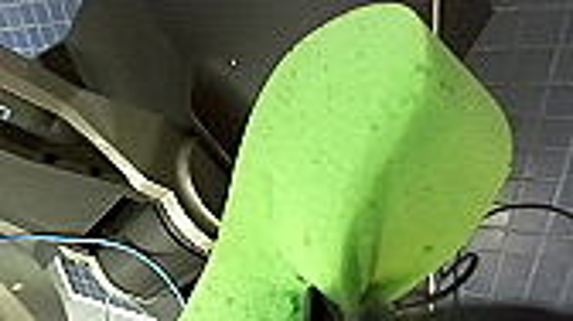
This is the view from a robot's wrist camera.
(1) Checking: how far is pixel (165, 32) from my camera right now, in metres? Answer in JSON.
Solution: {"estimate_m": 0.319}
(2) closer one? pixel (141, 148) / pixel (158, 278)
Answer in JSON.
Solution: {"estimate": "pixel (141, 148)"}
(3) Based on this photo, what's the distance between pixel (141, 148) and pixel (202, 110), in metres? Answer in JSON.
Solution: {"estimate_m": 0.063}
(4) Determine whether pixel (28, 216) or pixel (168, 39) is closer to the camera. Answer in JSON.
Solution: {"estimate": "pixel (28, 216)"}
(5) Estimate the true distance between pixel (168, 39) and pixel (28, 216). (in metres) Answer in JSON.
Solution: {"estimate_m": 0.214}
